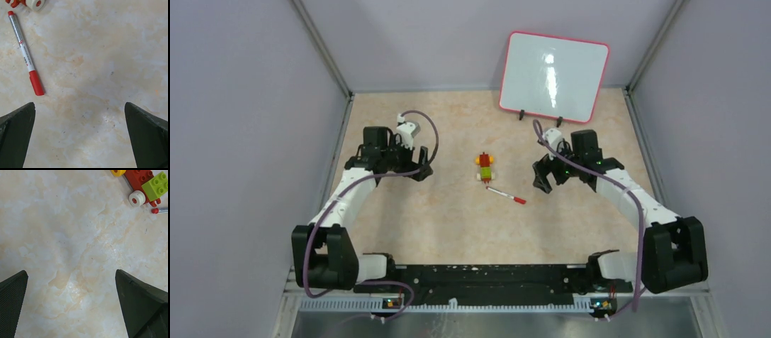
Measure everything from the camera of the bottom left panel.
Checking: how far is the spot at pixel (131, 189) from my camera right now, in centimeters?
29.0 cm, roughly.
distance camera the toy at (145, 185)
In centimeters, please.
It's roughly 25.6 cm from the lens.
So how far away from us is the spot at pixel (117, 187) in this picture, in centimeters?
Estimated at 28.3 cm.
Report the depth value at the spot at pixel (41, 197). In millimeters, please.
Looks like 247 mm.
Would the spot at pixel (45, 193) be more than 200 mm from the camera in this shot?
Yes.
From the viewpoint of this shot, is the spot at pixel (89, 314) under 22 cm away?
No.
